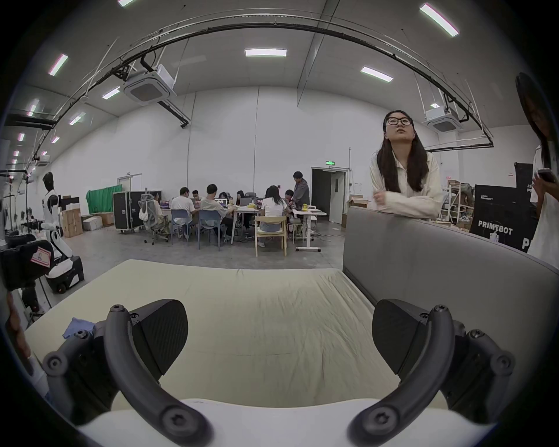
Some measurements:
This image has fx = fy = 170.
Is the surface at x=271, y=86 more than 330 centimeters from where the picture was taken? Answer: yep
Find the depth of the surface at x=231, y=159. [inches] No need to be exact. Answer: approx. 218 inches
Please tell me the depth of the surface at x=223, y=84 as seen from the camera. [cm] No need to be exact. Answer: approx. 471 centimeters
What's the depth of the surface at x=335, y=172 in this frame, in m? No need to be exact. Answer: approx. 6.52 meters
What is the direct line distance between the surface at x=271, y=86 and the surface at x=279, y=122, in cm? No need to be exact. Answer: approx. 175 centimeters
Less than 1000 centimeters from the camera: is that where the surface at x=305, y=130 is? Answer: yep
